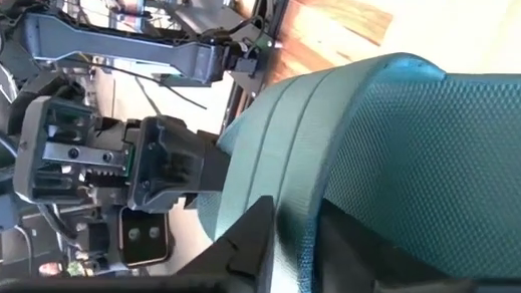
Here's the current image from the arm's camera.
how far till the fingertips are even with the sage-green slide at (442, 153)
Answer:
about 0.7 cm
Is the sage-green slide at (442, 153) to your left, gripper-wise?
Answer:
no
